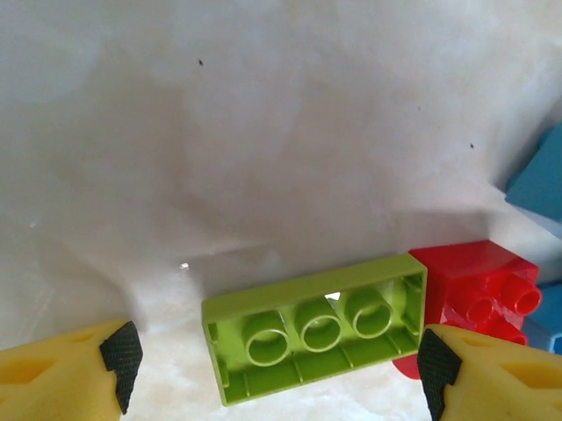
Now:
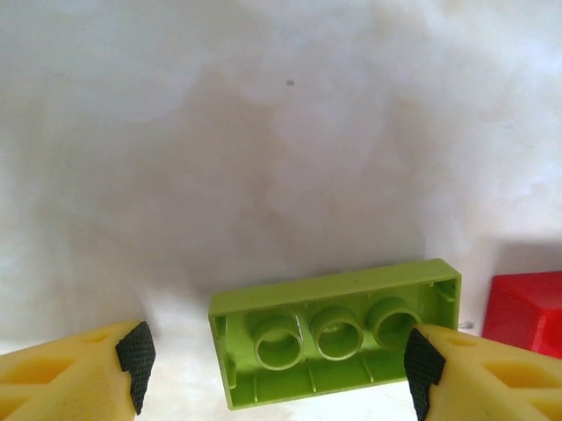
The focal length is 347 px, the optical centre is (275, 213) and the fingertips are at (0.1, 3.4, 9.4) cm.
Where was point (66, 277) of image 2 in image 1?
out of view
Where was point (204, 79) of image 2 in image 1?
[106, 55]
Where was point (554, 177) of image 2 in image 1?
[459, 156]
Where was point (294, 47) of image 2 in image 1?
[202, 24]
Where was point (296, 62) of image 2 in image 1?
[205, 39]
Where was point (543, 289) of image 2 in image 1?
[452, 261]
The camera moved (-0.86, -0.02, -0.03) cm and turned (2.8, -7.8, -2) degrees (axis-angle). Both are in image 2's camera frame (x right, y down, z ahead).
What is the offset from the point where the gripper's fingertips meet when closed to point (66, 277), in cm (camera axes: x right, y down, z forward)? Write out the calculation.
In image 1: out of view, so can't triangulate
Depth by eye ~ 9.2 cm
Right of the camera = (x - centre x) * depth / focal length = (66 - 275) * 9.2 / 347 = -5.5 cm
Down from the camera = (y - centre y) * depth / focal length = (277 - 213) * 9.2 / 347 = 1.7 cm
Offset = (right, down, depth) - fingertips = (-5.5, 1.7, 9.2) - (0.1, 3.4, 9.4) = (-5.6, -1.7, -0.2) cm
Is that point where the fingertips would close? no
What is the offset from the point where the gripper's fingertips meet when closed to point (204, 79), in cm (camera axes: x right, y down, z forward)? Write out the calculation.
In image 1: (106, 55)
Lens distortion: small
Corrected for the turn = (106, 55) rotated by (-2.8, 7.8, 2) degrees = (169, 78)
Parallax in x = 169 - 204 = -35 px
Pixels from centre = 169 - 275 = -106 px
Depth = (focal length * move right - pixels from centre * move ahead) / parallax = (347 * (-0.86) - (-106) * (-0.03)) / (-35) = (-298.42 - 3.18) / (-35) = -301.6 / (-35) = 8.6 cm
Right of the camera = (x - centre x) * depth / focal length = (204 - 275) * 8.6 / 347 = -1.8 cm
Down from the camera = (y - centre y) * depth / focal length = (79 - 213) * 8.6 / 347 = -3.3 cm
Offset = (right, down, depth) - fingertips = (-1.8, -3.3, 8.6) - (0.1, 3.4, 9.4) = (-1.9, -6.7, -0.8) cm
Is that point where the fingertips would close? no
